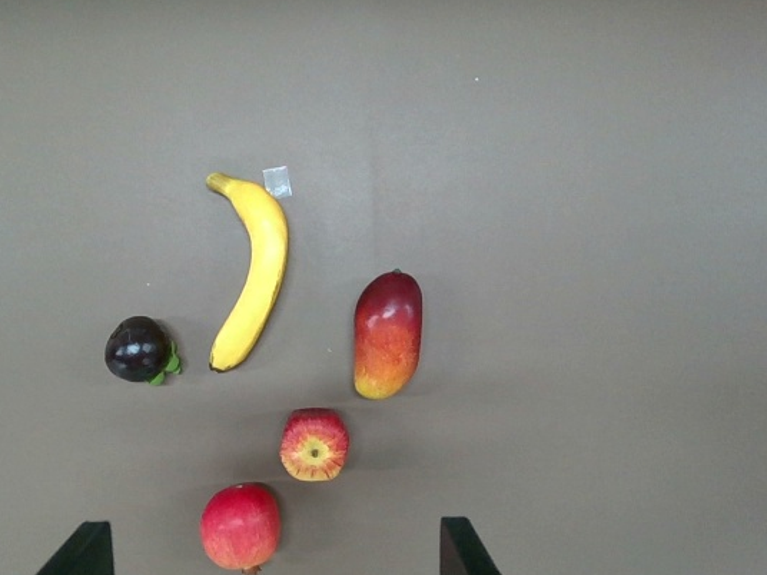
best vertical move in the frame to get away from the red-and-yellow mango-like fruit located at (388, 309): down
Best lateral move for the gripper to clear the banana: right.
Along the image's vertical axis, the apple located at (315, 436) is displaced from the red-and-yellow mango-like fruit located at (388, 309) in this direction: down.
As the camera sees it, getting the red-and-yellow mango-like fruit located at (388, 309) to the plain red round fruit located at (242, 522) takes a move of 13 cm left, 20 cm down and 2 cm forward.
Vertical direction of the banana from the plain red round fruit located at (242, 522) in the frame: up
